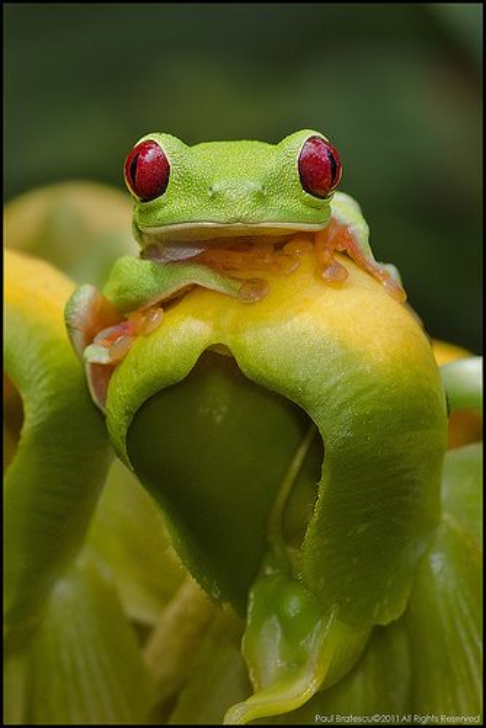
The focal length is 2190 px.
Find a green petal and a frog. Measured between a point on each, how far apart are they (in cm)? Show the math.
Green petal: pixel (345, 409), depth ≈ 18.0 cm
Frog: pixel (220, 235), depth ≈ 19.0 cm
Gap in the image plane ≈ 1.8 cm
Depth gap = 19.0 − 18.0 = 1.0 cm
Straight-line distance = √(gap in the image plane² + depth gap²) = √(1.8² + 1.0²) = 2.1 cm
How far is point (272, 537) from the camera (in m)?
0.196
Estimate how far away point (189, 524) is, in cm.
19.5
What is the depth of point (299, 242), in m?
0.192
